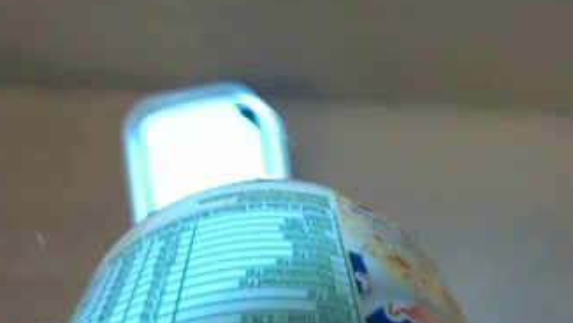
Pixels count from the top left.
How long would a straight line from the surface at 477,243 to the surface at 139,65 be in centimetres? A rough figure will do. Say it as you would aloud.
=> Twenty-eight centimetres.
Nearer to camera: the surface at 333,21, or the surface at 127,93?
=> The surface at 333,21.
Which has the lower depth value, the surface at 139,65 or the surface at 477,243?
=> The surface at 477,243.
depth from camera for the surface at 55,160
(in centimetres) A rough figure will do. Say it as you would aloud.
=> Forty-four centimetres.
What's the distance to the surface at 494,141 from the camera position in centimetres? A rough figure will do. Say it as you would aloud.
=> Thirty-nine centimetres.
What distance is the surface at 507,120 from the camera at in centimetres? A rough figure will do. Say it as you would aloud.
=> Forty centimetres.
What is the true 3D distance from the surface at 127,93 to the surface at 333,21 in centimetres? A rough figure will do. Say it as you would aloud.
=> Nineteen centimetres.
